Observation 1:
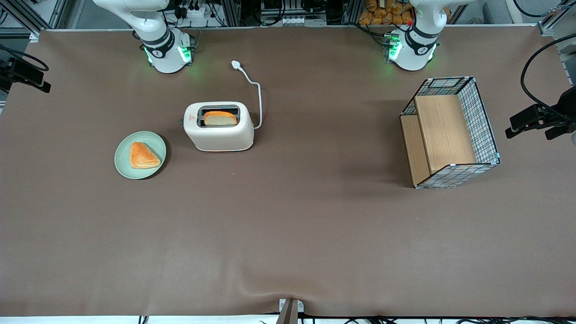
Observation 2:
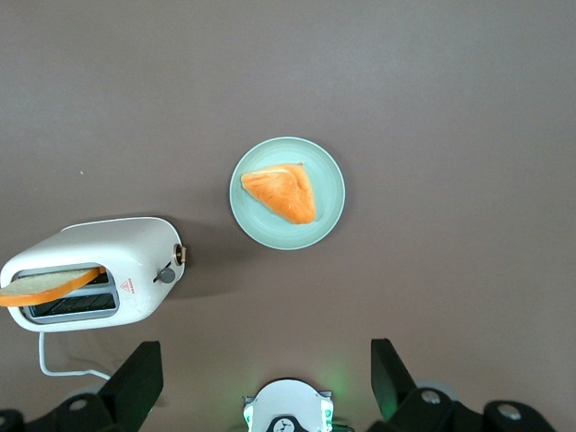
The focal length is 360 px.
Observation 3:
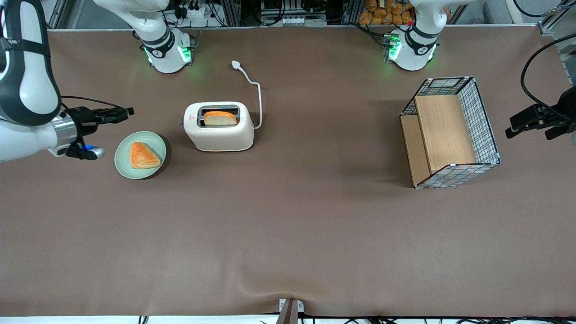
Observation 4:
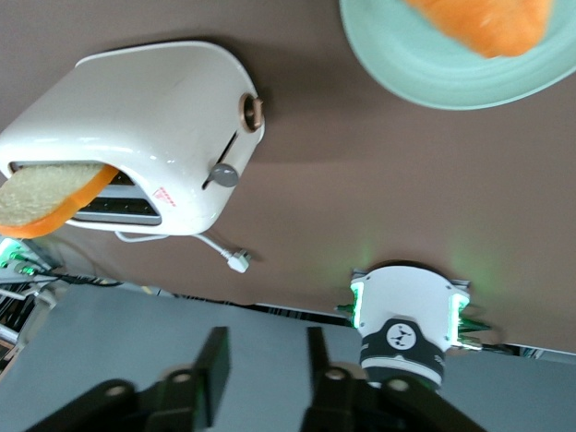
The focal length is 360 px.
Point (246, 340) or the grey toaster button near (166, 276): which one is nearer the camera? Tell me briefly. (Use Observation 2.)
Pretty sure it's the grey toaster button near (166, 276).
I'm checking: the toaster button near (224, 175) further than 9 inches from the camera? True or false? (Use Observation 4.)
True.
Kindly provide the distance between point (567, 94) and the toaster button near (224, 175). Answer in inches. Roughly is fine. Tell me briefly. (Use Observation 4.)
That's roughly 12 inches.
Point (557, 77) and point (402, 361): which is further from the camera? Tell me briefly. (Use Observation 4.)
Point (402, 361) is the more distant one.
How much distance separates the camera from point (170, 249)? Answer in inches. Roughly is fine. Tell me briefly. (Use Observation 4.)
It's roughly 30 inches from the lens.
